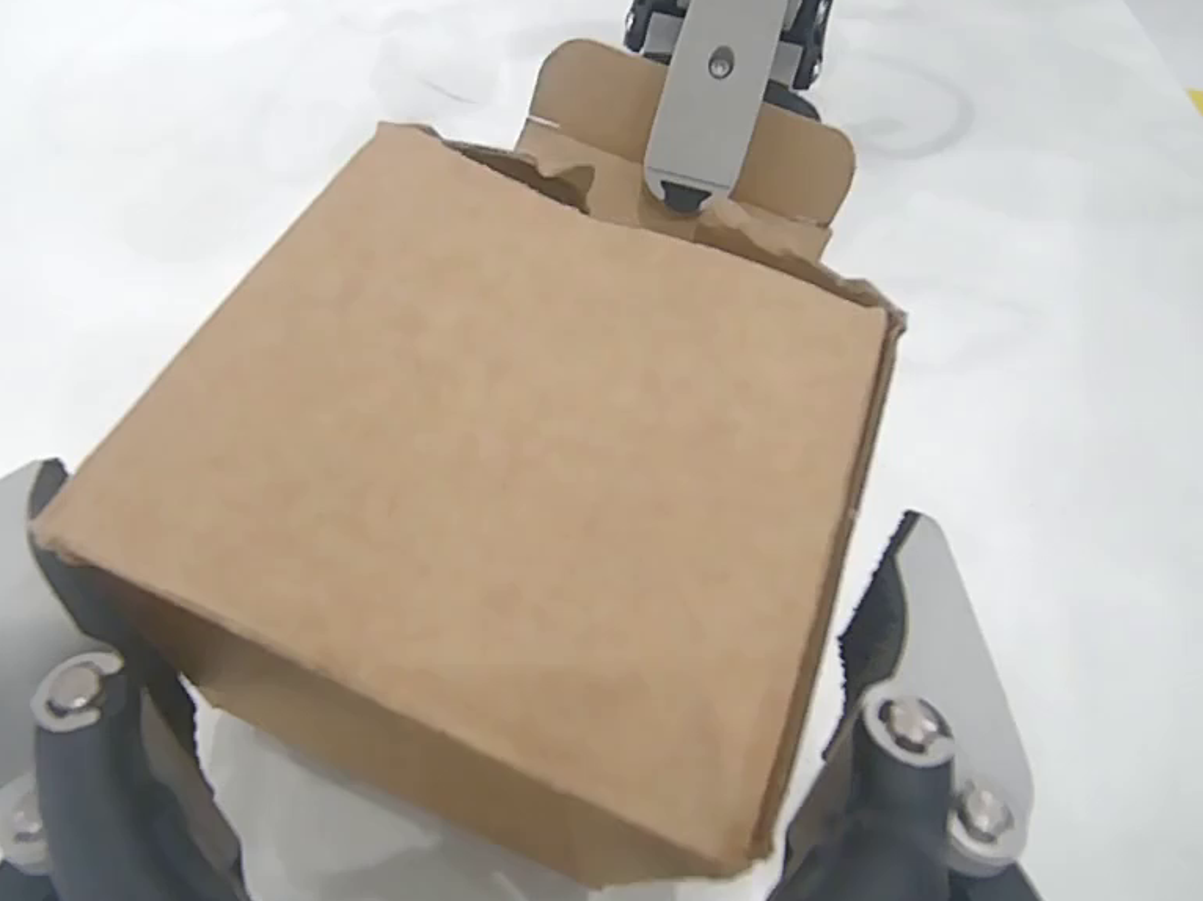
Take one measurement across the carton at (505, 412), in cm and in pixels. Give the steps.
Physical size ≈ 8.7 cm
Edge pixels: (237, 287), (839, 568)
Apparent size = √((839 − 237)² + (568 − 287)²) = 664 px
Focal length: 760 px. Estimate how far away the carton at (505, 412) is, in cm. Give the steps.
Distance from the camera = focal length × physical size / apparent size = 760 × 8.7 / 664 = 10.0 cm
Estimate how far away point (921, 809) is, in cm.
7.4
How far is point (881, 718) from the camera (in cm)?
8.2
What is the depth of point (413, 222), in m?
0.11
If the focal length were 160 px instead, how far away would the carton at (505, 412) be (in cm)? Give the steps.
Distance from the camera = focal length × physical size / apparent size = 160 × 8.7 / 664 = 2.1 cm
